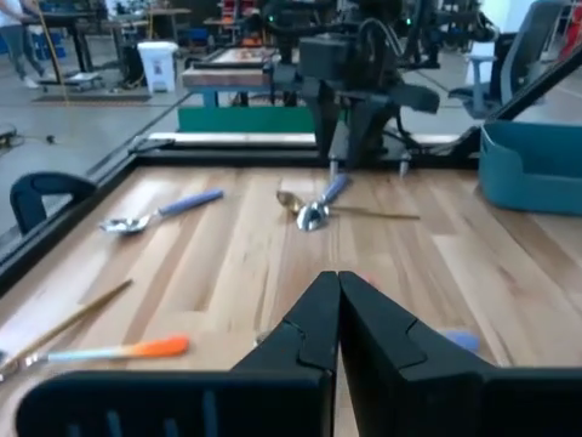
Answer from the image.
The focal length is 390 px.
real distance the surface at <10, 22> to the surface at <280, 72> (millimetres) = 5191
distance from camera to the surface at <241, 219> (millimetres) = 480
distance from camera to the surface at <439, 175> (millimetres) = 590
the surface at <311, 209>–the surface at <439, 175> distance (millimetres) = 234
